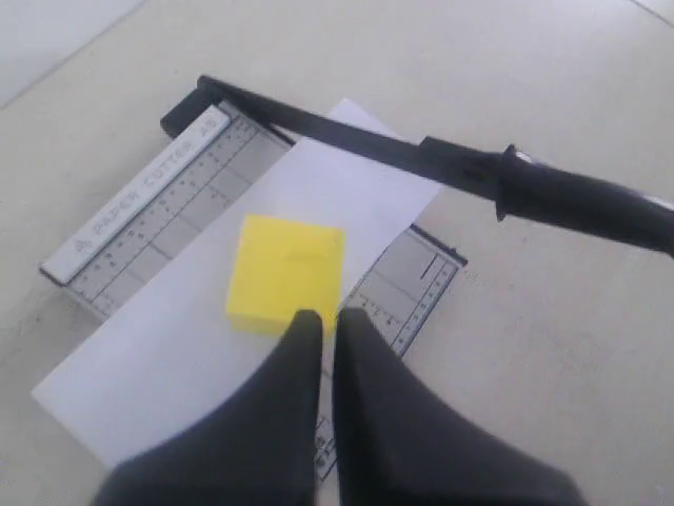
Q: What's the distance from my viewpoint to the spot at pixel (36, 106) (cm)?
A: about 41.8 cm
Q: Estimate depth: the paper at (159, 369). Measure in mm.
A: about 313 mm
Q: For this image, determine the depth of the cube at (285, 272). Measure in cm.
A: about 29.4 cm
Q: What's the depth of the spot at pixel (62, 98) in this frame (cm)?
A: about 42.1 cm
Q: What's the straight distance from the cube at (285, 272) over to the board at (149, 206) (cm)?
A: about 11.9 cm
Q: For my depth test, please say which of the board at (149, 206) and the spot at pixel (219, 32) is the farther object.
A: the spot at pixel (219, 32)
